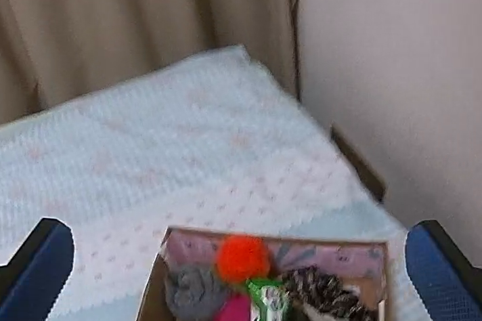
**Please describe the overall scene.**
A surface resembling a bed, covered in pale blue and white patterned fabric, stands beside a plain light wall, with beige-brown curtains behind it. In the foreground, an open box contains several items, including a fluffy orange-red ball, a grey fuzzy item and something shiny and green. Dark blue gripper fingers are visible at the left and right edges.

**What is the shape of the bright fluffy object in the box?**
Roughly round, like a ball.

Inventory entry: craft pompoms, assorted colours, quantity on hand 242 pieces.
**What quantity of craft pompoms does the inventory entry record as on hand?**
The entry records 242 pieces on hand.

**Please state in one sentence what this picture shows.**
The picture shows an open box of assorted soft and colourful items in front of a bed-like surface with a pale patterned cover, with a dark gripper finger at each side.

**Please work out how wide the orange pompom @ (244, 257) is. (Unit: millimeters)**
about 73mm

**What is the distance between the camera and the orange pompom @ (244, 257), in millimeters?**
about 513mm

